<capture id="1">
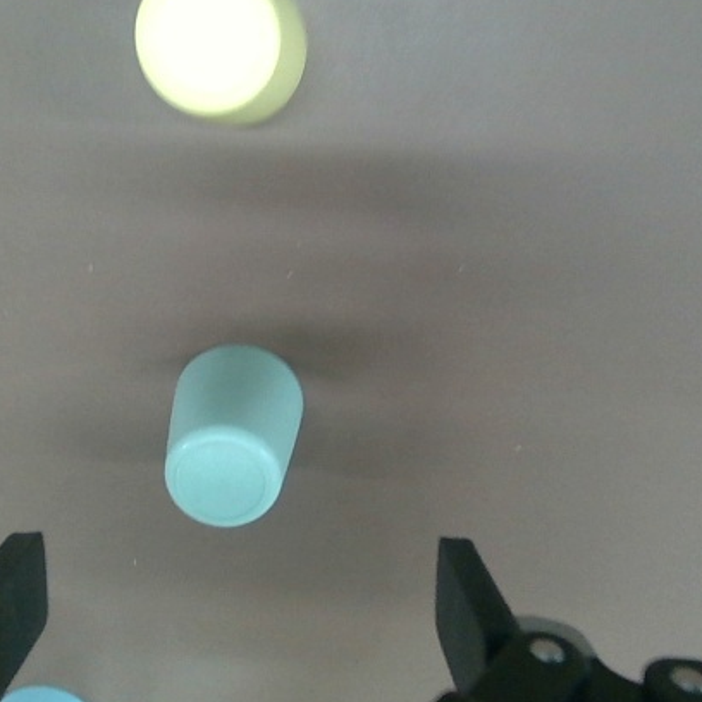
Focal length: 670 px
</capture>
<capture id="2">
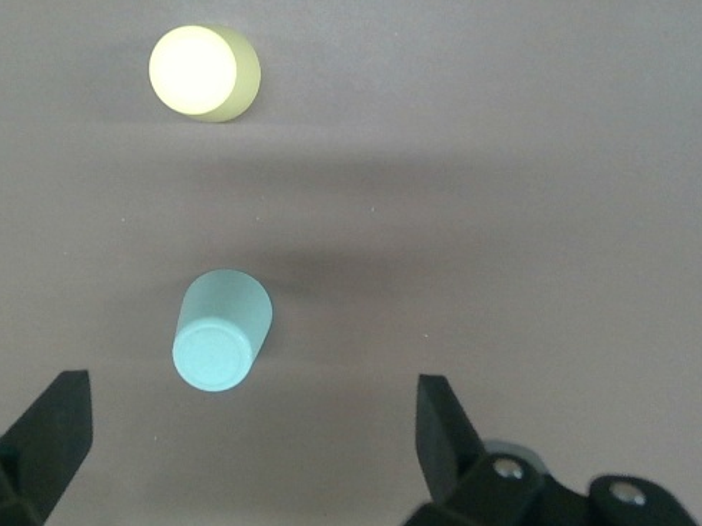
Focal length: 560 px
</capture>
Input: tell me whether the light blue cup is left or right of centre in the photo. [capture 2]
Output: left
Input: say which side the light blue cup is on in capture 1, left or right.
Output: left
